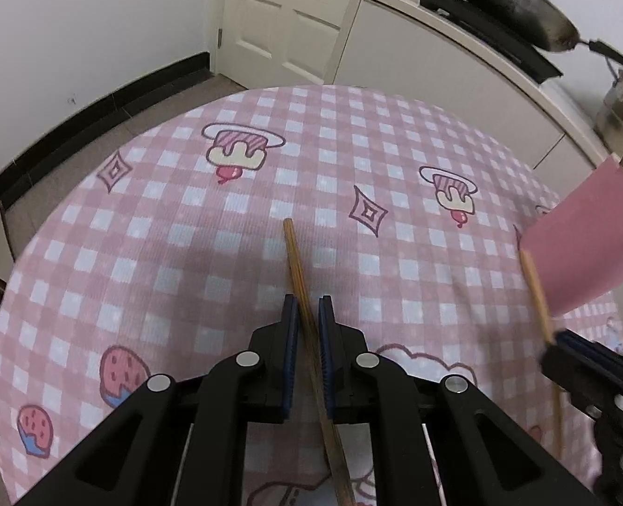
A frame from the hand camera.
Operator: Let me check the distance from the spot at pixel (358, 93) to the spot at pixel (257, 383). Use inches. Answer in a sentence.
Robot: I get 9.4 in.
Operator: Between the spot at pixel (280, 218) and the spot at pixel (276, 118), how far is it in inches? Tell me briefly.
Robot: Looks like 3.3 in.
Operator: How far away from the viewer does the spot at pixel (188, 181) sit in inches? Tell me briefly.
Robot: Somewhere near 5.7 in.
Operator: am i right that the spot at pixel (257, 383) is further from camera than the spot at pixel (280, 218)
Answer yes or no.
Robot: No.
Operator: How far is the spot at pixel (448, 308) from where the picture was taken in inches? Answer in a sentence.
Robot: Its depth is about 5.7 in.
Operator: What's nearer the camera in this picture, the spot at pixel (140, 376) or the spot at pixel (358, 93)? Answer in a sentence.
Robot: I'd say the spot at pixel (140, 376).
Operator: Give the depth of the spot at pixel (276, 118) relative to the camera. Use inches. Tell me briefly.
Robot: Approximately 7.2 in.
